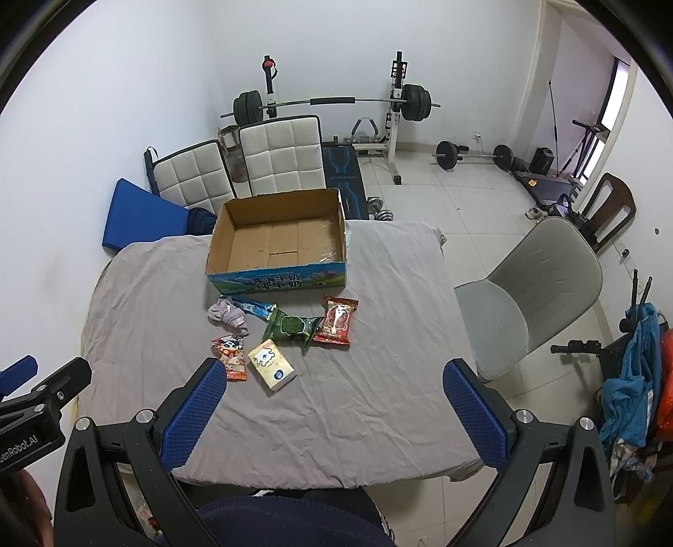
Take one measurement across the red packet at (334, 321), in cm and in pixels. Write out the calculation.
Actual size ≈ 11.3 cm
Endpoints: (330, 344), (340, 297)
Apparent size = √((340 - 330)² + (344 - 297)²) = 48 px
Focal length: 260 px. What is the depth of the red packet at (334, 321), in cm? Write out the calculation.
Distance = focal length · actual size / apparent size = 260 · 11.3 / 48 = 61.2 cm
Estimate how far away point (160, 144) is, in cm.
100.2
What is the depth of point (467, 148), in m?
2.241
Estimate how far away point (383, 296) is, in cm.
63.0
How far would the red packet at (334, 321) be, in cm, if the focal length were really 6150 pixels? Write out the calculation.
Distance = focal length · actual size / apparent size = 6150 · 11.3 / 48 = 1447.8 cm
